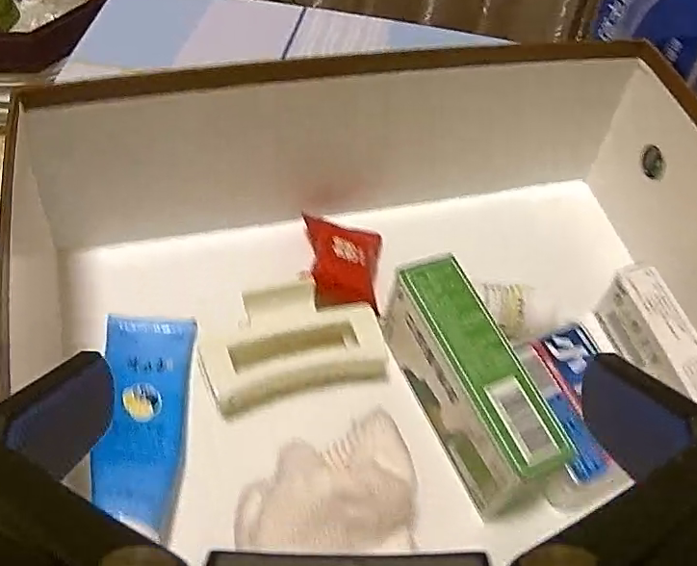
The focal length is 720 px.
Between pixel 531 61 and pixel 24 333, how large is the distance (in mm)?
279

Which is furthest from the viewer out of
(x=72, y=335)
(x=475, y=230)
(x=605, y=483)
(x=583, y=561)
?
(x=475, y=230)

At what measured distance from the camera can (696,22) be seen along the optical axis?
334 mm

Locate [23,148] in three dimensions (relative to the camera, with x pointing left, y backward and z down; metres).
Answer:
(0.148, -0.300, -0.058)

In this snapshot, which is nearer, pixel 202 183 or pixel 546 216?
pixel 202 183

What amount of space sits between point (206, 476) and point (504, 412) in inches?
5.37

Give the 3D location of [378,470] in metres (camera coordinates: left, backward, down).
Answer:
(-0.012, -0.272, 0.073)

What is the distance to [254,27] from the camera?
0.53m

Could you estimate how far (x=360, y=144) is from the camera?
14.71 inches

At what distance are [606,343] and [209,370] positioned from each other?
217 mm

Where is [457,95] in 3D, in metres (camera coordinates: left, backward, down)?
(-0.057, -0.362, -0.097)

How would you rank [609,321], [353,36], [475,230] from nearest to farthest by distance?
[609,321]
[475,230]
[353,36]

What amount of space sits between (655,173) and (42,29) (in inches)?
31.64

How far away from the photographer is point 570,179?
0.46 metres

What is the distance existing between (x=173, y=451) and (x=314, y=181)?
163 millimetres

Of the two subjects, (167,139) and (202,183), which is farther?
(202,183)

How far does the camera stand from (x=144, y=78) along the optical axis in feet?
1.00

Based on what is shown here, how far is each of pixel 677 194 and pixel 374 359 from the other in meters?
0.20

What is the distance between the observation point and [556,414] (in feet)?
1.06

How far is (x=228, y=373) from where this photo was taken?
0.32 meters

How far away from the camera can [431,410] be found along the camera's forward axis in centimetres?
34.0

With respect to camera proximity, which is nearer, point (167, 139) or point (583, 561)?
point (583, 561)

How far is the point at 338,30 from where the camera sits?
21.06 inches
